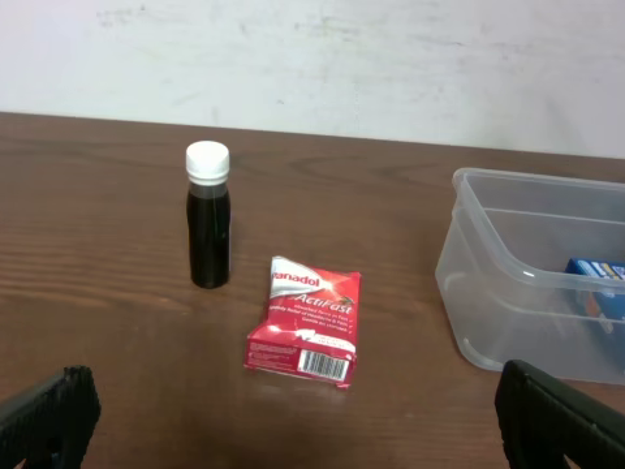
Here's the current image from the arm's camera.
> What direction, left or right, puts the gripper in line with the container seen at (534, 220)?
right
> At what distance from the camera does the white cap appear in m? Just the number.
0.284
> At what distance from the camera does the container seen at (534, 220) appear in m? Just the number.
0.336
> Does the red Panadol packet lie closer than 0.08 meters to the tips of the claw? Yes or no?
No
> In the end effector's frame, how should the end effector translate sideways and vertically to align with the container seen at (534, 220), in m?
right by 0.197, then down by 0.065
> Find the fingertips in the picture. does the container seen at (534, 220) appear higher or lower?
Higher
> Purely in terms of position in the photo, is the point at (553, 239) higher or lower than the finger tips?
Higher
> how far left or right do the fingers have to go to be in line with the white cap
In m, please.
left by 0.053
